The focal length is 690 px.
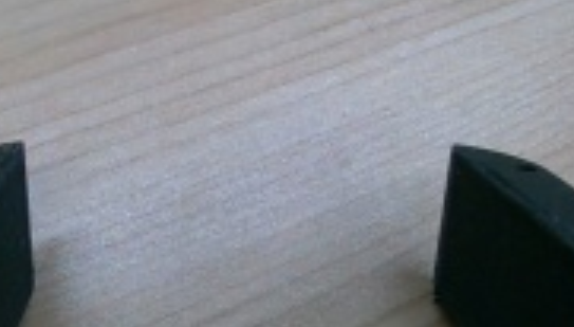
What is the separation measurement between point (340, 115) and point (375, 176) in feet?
0.042

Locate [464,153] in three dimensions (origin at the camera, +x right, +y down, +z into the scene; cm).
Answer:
(2.2, -0.1, 9.2)

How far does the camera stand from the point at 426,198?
0.394 ft

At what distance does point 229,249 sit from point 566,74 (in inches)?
2.87

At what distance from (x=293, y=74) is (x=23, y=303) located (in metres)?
0.063

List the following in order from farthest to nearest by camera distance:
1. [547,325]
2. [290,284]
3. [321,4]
[321,4] → [290,284] → [547,325]

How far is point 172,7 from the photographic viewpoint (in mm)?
133

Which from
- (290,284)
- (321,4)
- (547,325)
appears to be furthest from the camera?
(321,4)

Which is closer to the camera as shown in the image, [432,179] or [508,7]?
[432,179]

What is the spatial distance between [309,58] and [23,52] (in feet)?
0.175

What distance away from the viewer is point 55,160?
0.369 feet

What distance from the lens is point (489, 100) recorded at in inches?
5.20

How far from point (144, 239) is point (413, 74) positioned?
5.9 centimetres

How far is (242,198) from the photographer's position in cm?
11.5

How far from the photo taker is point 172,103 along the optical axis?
122 mm

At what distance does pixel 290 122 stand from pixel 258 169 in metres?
0.011

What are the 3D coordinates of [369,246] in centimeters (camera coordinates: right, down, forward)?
(1.3, 1.3, 11.4)

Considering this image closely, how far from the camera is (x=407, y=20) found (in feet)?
0.456

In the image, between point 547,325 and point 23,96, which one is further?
point 23,96

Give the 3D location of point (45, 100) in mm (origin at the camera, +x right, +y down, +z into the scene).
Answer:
(-43, -11, 118)

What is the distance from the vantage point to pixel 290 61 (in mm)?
130

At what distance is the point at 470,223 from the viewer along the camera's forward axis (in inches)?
3.52
